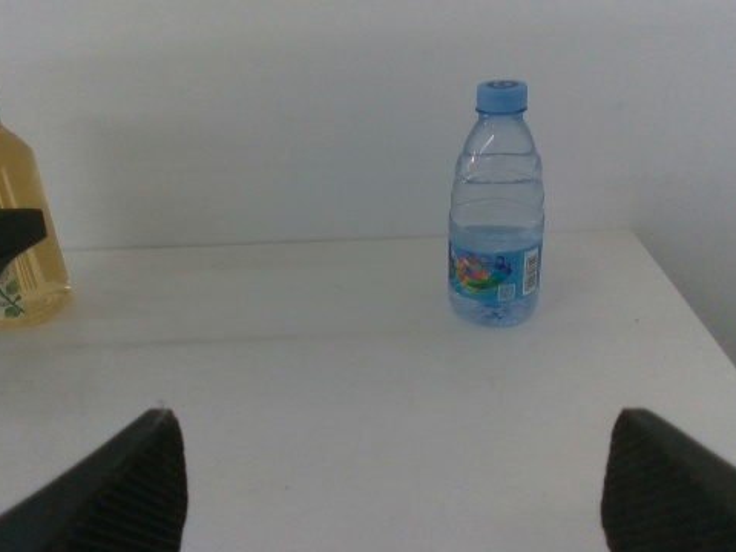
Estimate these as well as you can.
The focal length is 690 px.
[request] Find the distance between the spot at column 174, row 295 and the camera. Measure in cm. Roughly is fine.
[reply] 57 cm.
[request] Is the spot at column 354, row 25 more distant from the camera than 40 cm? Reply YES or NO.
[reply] YES.
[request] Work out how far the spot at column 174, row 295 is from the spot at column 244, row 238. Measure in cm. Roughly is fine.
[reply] 12 cm.
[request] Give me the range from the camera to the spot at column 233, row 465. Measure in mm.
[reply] 383 mm.
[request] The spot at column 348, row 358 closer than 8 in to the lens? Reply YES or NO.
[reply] NO.
